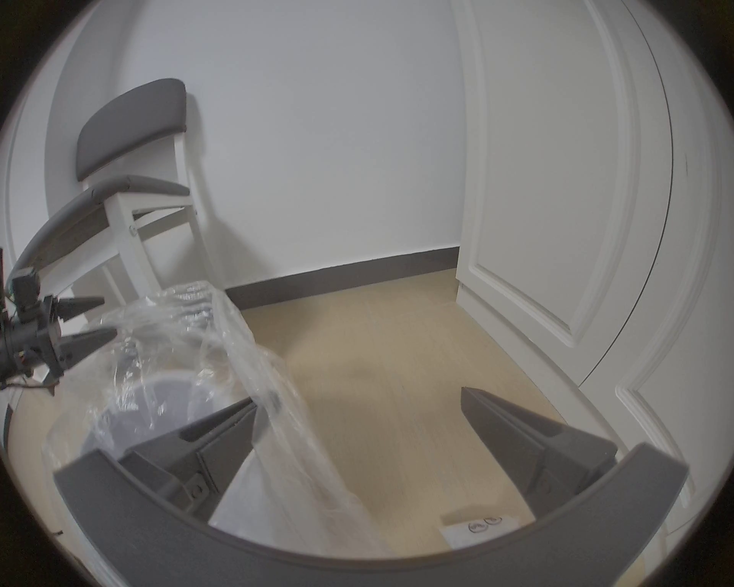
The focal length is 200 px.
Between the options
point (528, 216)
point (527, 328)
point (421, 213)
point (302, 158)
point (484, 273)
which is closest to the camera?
point (528, 216)

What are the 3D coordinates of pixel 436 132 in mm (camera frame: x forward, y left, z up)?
(499, -222, 514)

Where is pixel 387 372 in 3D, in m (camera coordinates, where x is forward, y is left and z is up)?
(0.399, -0.043, -0.164)

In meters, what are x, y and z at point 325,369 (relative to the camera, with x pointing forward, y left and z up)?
(0.416, 0.092, -0.165)

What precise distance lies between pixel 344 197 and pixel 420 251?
33.1cm

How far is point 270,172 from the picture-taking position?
0.462 m

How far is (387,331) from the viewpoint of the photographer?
0.506 meters

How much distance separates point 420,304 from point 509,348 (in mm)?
281

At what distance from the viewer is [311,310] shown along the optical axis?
0.612m

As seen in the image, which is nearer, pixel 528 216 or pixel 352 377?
pixel 528 216

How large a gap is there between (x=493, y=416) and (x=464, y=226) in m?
0.481

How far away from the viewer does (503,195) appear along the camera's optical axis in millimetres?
308

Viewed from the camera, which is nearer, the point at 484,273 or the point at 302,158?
the point at 484,273

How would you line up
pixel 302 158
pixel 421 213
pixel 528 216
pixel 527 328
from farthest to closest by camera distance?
pixel 421 213 → pixel 302 158 → pixel 527 328 → pixel 528 216

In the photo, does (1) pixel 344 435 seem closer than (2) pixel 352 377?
Yes

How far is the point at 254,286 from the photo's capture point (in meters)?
0.607

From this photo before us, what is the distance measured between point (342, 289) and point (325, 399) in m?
0.414

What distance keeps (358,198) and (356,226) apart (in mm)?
87

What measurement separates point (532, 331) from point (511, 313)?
0.060 metres

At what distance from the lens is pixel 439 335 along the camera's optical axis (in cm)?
47.4

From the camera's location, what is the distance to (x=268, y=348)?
478mm

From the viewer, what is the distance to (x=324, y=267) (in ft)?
2.129

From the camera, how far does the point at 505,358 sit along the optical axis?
0.386 m
